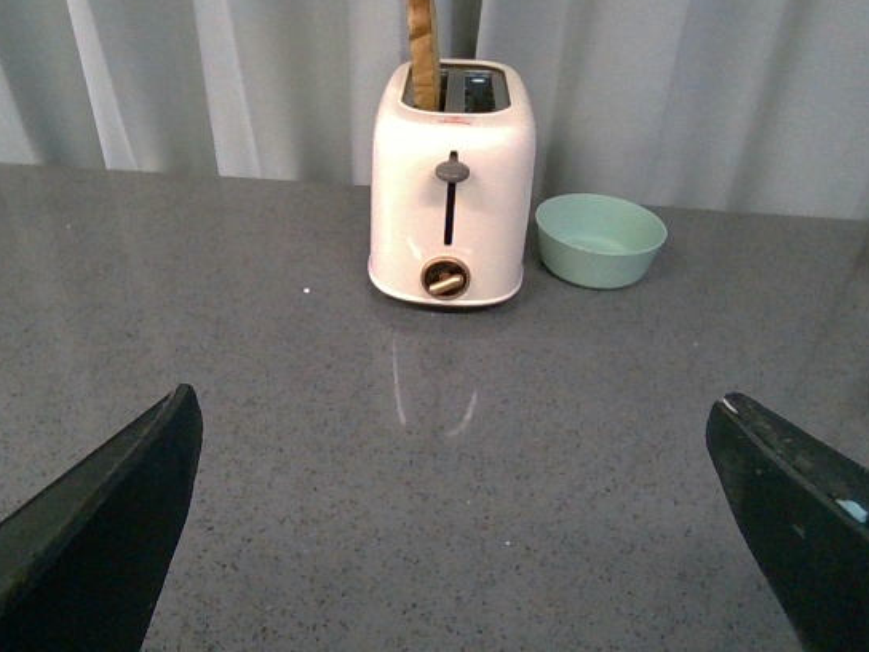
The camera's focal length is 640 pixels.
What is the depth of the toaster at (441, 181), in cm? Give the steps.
Real span ≈ 12.2 cm
Edge pixels: (373, 178), (531, 186)
Apparent span = sqrt((531 - 373)^2 + (186 - 178)^2) = 158 px
Depth = focal length * real span / apparent span = 640 * 12.2 / 158 = 49.4 cm
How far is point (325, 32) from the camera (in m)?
0.700
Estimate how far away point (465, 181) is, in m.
0.468
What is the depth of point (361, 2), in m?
0.653
